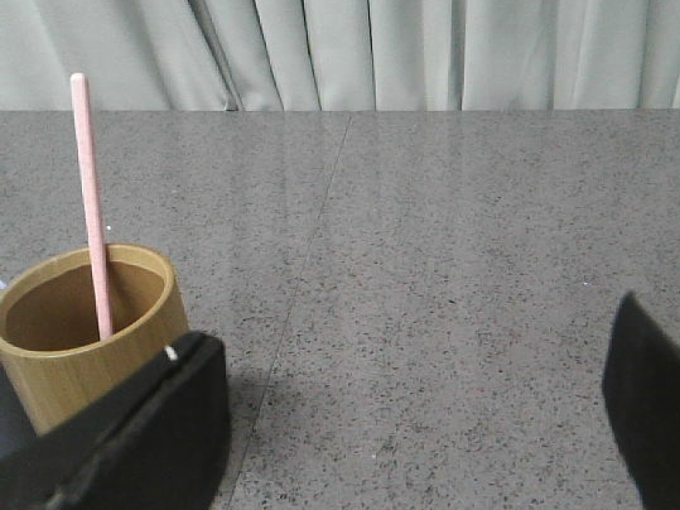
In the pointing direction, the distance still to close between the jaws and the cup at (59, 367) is 5 inches.
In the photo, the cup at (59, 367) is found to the left of the gripper.
